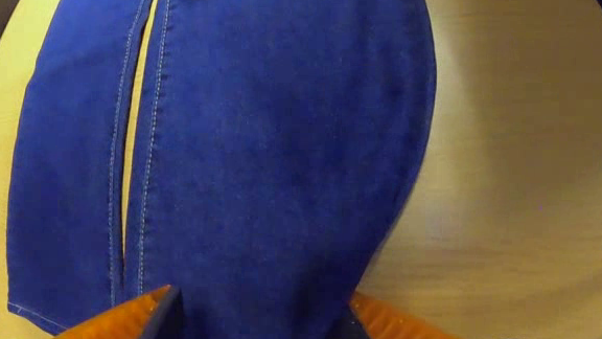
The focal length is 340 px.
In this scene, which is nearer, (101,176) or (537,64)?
(537,64)

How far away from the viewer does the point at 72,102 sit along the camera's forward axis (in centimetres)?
21.5

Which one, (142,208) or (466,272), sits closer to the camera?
(466,272)

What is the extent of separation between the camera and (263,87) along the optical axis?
0.548ft

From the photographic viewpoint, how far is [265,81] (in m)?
0.167

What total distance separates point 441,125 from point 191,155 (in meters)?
0.128

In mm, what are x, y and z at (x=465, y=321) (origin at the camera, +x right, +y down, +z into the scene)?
(76, 78, 123)

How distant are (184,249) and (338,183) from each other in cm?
8.8

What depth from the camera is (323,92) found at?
15.8cm

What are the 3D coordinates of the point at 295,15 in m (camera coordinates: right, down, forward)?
(-0.001, -0.097, 0.169)

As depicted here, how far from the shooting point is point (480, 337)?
0.390ft

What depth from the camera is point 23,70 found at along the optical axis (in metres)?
0.282

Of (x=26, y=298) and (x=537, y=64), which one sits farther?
(x=26, y=298)

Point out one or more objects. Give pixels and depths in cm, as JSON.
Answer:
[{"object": "jeans", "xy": [258, 110], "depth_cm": 16.6}, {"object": "worktop", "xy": [509, 162], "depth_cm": 12.9}]

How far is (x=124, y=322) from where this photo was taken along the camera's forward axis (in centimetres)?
10.1

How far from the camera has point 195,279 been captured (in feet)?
0.520

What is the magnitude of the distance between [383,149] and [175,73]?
0.133 meters

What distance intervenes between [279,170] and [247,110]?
0.040 meters
